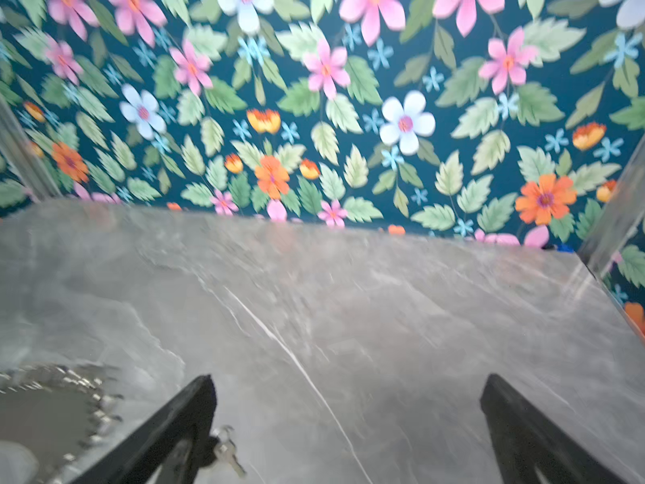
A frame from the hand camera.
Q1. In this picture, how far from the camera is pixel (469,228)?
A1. Estimated at 48.8 cm.

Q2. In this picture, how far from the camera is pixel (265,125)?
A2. Estimated at 49.8 cm.

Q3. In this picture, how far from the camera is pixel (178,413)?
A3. Estimated at 8.3 cm.

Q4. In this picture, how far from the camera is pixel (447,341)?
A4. Estimated at 32.0 cm.

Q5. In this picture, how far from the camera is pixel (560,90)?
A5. Estimated at 34.6 cm.

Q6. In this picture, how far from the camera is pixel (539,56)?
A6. Estimated at 33.5 cm.

